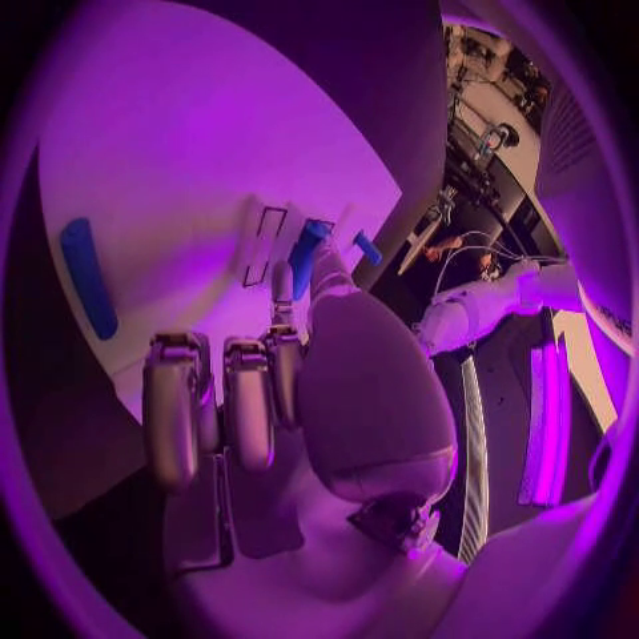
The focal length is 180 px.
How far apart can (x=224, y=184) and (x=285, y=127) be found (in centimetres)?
4.4

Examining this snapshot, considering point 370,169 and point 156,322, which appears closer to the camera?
point 156,322

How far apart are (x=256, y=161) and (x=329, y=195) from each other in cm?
8.2

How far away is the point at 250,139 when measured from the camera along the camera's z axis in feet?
0.238

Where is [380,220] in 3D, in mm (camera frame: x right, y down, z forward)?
(112, -137, 279)

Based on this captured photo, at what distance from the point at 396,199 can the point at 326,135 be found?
225 mm

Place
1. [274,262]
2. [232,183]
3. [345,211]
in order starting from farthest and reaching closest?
1. [345,211]
2. [274,262]
3. [232,183]

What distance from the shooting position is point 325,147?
10.8 centimetres

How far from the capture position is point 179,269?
0.300 ft

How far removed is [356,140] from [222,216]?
0.118 meters

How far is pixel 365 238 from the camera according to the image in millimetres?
231

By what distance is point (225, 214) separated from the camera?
0.094 meters

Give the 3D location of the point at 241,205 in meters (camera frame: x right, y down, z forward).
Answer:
(-0.045, -0.057, 0.098)

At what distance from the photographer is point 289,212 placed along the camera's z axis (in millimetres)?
113

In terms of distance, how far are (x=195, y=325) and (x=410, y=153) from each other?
31.6cm

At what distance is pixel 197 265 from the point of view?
0.331 feet

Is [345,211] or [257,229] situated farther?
[345,211]

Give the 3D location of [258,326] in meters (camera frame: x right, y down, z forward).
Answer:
(-0.071, 0.008, 0.220)

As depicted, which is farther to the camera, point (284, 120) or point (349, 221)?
point (349, 221)

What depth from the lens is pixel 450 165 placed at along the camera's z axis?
410 mm

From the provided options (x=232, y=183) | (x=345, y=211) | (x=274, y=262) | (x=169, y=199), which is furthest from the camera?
(x=345, y=211)

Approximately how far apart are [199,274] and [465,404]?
3494 millimetres

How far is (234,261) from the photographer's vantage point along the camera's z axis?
4.90 inches
